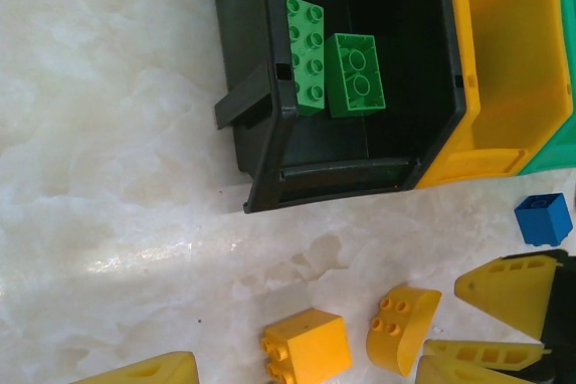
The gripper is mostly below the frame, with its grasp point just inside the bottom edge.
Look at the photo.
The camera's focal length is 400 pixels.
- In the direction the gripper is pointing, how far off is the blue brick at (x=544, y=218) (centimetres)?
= 26.4
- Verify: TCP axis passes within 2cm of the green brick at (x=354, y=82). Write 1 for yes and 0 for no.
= 0
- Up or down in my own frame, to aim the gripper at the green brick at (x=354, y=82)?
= up
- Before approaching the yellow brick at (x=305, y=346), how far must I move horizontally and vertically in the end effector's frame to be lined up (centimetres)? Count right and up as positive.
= (-0.1, -8.4)
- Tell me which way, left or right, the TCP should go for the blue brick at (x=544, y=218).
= right
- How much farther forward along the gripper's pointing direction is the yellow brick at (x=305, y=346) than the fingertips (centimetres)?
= 10.1
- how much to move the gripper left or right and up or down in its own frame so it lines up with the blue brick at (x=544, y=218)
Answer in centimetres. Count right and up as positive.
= (22.0, -7.9)
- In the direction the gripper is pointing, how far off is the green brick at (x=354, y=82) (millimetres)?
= 194
